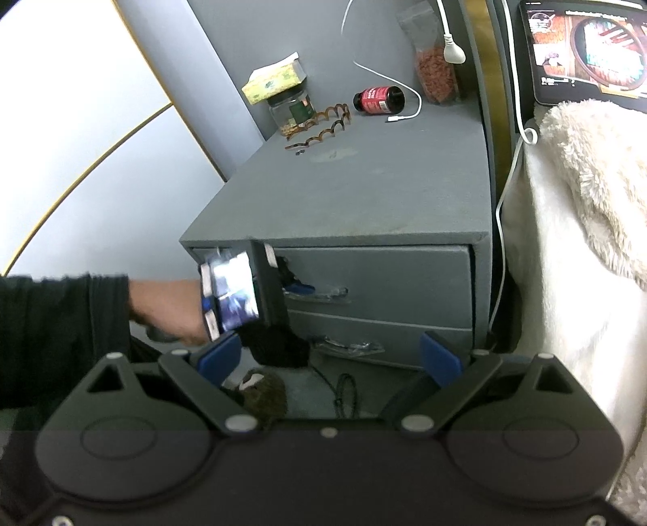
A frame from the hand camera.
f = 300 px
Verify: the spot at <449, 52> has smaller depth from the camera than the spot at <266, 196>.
yep

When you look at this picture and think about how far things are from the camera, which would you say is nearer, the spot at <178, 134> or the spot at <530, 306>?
the spot at <530, 306>

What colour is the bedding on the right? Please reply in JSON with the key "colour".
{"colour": "white"}

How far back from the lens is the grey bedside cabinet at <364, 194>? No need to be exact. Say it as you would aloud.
three hundred forty-eight millimetres

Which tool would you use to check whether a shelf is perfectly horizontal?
A spirit level

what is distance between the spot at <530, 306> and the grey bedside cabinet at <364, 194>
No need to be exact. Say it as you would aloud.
two hundred thirty-four millimetres

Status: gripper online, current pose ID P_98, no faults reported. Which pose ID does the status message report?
P_98

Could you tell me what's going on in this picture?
Someone in a dark sleeve is holding a device with a lit screen in front of a grey cabinet with drawers, next to a bed with pale, fluffy bedding, while part of a black gripper fills the bottom of the view.

